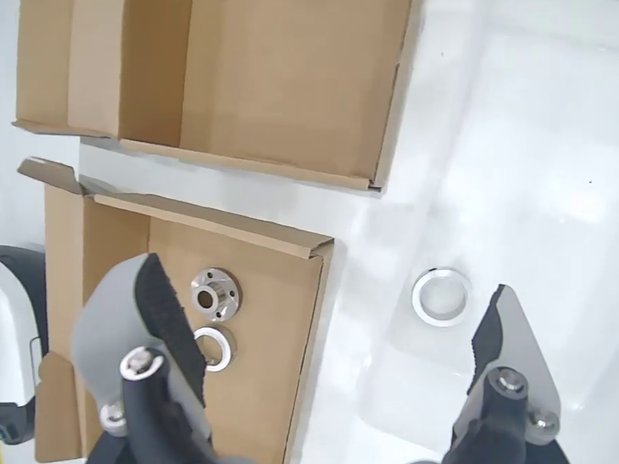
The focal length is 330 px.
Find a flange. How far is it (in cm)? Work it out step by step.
Position in the image: (216, 295)
Edge pixels: (197, 275), (235, 313)
Size in the image = sqrt((235 - 197)^2 + (313 - 275)^2) = 54 px
Actual size ≈ 5.5 cm
Depth = focal length * actual size / size in the image = 330 * 5.5 / 54 = 33.6 cm
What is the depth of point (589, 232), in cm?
24.3
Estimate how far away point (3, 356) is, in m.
1.049
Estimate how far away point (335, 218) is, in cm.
29.5
